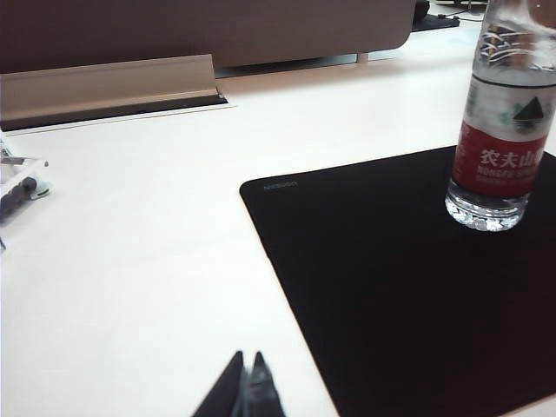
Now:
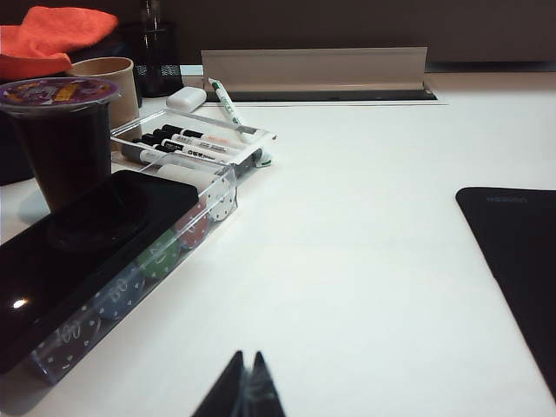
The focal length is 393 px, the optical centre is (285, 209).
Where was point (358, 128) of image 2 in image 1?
[150, 140]
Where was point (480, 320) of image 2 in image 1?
[254, 299]
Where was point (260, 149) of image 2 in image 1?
[31, 179]
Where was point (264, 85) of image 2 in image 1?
[46, 107]
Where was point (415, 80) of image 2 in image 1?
[208, 86]
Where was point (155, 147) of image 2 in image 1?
out of view
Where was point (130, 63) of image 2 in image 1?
out of view
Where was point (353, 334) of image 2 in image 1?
[133, 351]
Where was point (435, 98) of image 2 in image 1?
[226, 102]
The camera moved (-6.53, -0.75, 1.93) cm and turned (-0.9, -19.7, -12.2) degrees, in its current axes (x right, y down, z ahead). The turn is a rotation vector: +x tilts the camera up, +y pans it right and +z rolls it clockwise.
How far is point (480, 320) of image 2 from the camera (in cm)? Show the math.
Same point in image 1: (254, 299)
Lens distortion: small
Without the rotation = (254, 299) rotated by (0.9, 19.7, 12.2) degrees = (372, 301)
Parallax in x = 372 - 480 = -108 px
Pixels from centre = 372 - 285 = 87 px
Depth = (focal length × move right - pixels from centre × move ahead) / parallax = (393 × (-6.53) - 87 × 1.93) / (-108) = (-2566.29 - 167.91) / (-108) = -2734.2 / (-108) = 25.3 cm
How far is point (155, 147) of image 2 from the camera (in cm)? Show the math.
Same point in image 1: out of view, so can't triangulate
Depth by eye ≈ 43.2 cm
